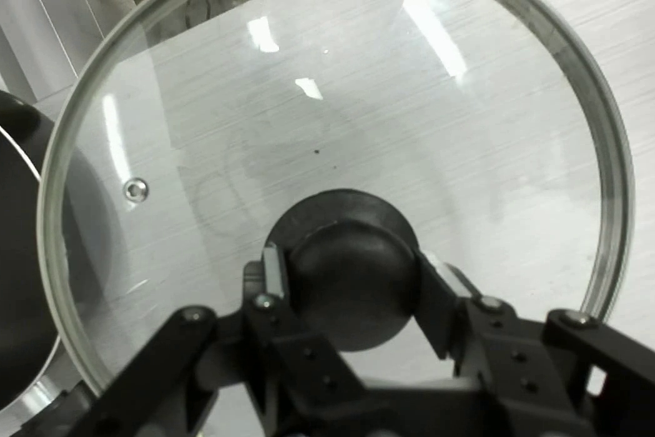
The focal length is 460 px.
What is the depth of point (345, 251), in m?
0.152
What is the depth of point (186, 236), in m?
0.383
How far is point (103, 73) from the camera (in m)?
0.199
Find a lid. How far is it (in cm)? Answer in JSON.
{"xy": [253, 104], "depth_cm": 35.8}
